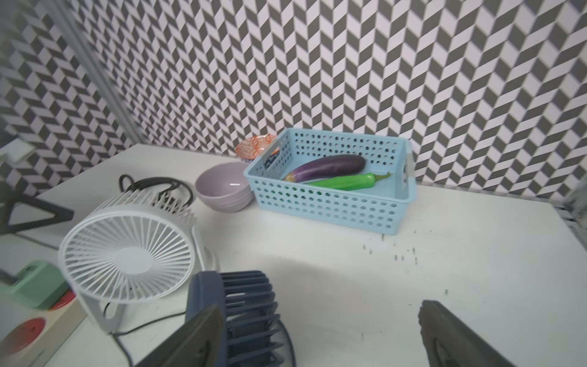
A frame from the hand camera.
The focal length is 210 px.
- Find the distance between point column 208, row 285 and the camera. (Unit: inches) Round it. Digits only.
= 6
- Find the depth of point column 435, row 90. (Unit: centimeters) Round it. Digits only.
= 38
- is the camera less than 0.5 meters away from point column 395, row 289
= yes
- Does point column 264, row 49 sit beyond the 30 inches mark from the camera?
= no
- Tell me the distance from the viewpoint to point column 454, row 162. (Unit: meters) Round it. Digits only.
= 0.44
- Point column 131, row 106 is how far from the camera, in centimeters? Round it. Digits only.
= 63
